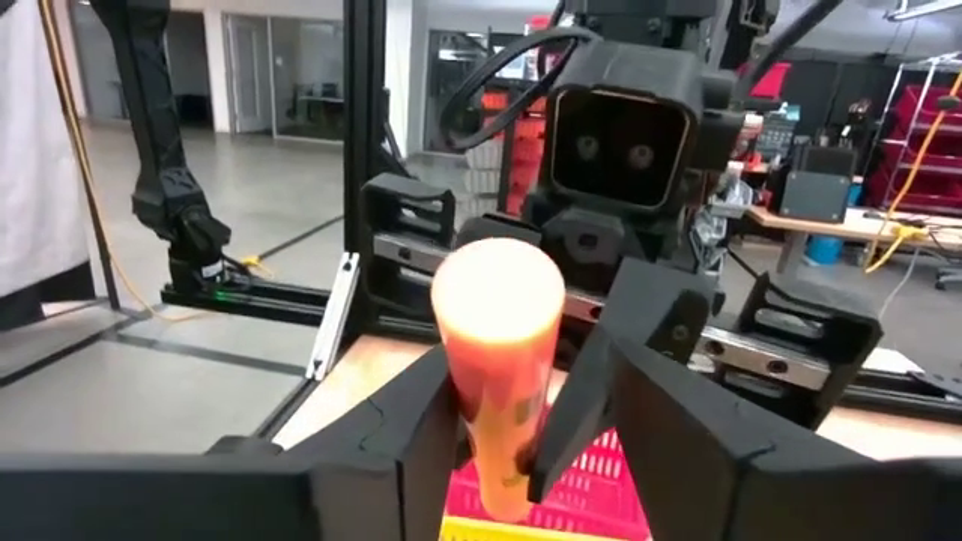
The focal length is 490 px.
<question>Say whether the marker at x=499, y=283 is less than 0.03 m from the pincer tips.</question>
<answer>No</answer>
